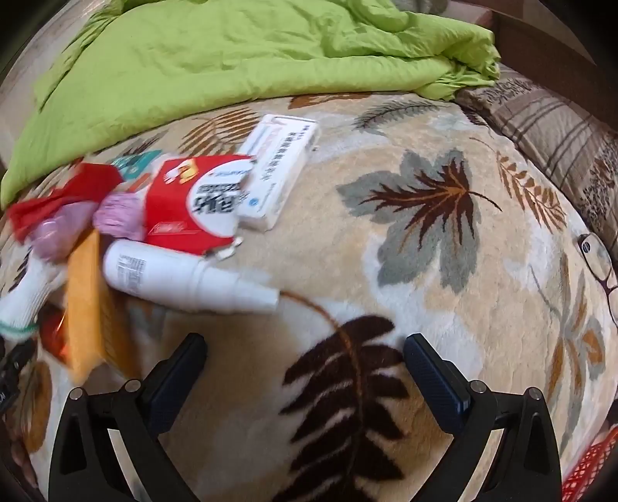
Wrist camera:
[request] Based on this photo, what's the distance between the white bottle @ (x=182, y=280) and the surface at (x=219, y=226) (centimeters)? Just the number.
[reply] 3.6
[request] Based on this photo, what's the distance between the surface at (x=201, y=203) and the long white box @ (x=278, y=174) (centimeters)? Just the number.
[reply] 5.9
[request] Based on this photo, what's the distance between the surface at (x=318, y=299) and the surface at (x=116, y=196) (centimeters)? Just the number.
[reply] 14.4
[request] Based on this photo, what's the distance between the surface at (x=369, y=367) and the surface at (x=267, y=261) (centimeters)? Just the number.
[reply] 8.1
[request] What distance is the surface at (x=318, y=299) from the camera at (centimeters)? Just the number.
[reply] 12.2
[request] What is the depth value of the surface at (x=116, y=196) (centimeters)? Just the number.
[reply] 11.3
